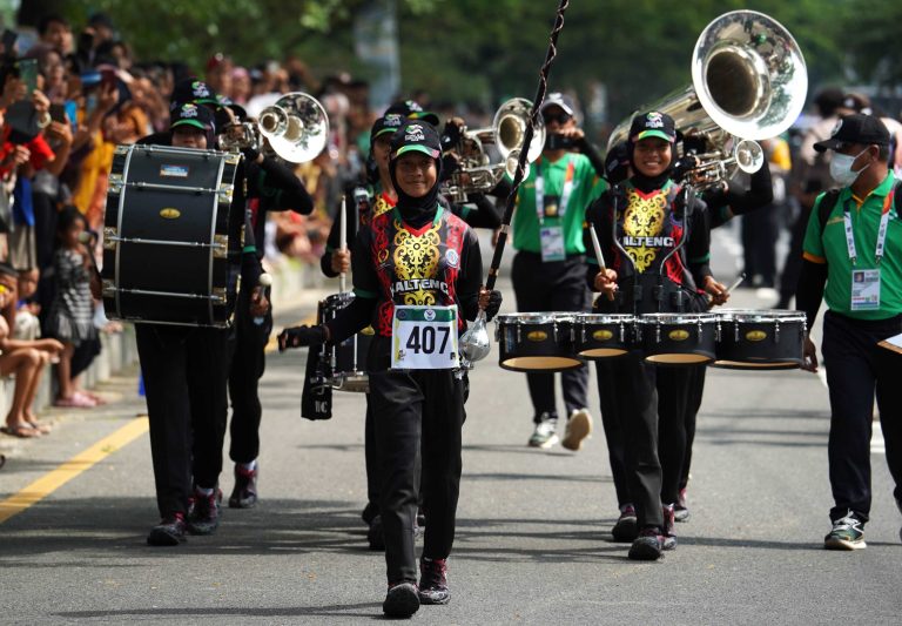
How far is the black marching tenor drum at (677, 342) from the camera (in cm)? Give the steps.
Opposite edges: (637, 338), (717, 338)
Physical span ≈ 34.2 cm
Span in the image = 717 − 637 = 80 px
Focal length ≈ 4120 px
Depth = focal length × physical span / span in the image = 4120 × 34.2 / 80 = 1761.3 cm
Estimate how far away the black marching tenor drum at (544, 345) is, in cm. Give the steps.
Opposite edges: (498, 360), (583, 360)
Physical span ≈ 36.6 cm
Span in the image = 583 − 498 = 85 px
Depth = focal length × physical span / span in the image = 4120 × 36.6 / 85 = 1774.0 cm
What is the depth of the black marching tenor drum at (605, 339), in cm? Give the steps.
Opposite edges: (575, 336), (636, 336)
Physical span ≈ 26.6 cm
Span in the image = 636 − 575 = 61 px
Depth = focal length × physical span / span in the image = 4120 × 26.6 / 61 = 1796.6 cm
